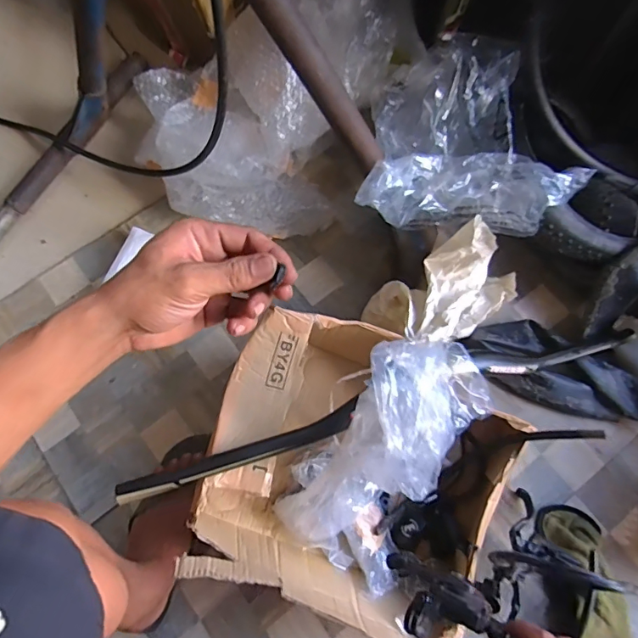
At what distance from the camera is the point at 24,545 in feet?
0.89

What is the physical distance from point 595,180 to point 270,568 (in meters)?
0.69

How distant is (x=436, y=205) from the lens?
607 mm

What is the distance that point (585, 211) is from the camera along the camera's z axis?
0.70 meters

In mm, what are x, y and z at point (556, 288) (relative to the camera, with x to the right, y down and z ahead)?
(388, -51, 776)

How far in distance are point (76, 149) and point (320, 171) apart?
45.4 cm

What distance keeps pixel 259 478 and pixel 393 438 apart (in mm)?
190

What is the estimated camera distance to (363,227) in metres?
0.80

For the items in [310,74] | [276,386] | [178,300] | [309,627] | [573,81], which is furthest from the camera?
[573,81]

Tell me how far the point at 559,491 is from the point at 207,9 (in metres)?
0.93

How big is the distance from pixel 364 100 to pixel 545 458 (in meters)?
0.62

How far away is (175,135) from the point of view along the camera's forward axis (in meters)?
0.75

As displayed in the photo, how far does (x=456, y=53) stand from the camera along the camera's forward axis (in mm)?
670

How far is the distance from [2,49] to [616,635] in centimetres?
146.6

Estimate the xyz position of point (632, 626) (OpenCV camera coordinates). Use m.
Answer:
(0.438, 0.430, 0.663)

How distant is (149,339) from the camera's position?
0.35 m

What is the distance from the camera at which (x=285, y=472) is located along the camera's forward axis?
653 mm

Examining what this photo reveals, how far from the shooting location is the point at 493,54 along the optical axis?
2.060 feet

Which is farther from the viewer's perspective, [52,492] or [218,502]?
[52,492]

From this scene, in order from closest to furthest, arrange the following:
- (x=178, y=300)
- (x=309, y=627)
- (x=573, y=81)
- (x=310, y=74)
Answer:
(x=178, y=300) → (x=310, y=74) → (x=309, y=627) → (x=573, y=81)

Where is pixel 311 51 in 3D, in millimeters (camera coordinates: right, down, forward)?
(-8, -282, 499)

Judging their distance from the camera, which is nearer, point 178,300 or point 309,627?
point 178,300
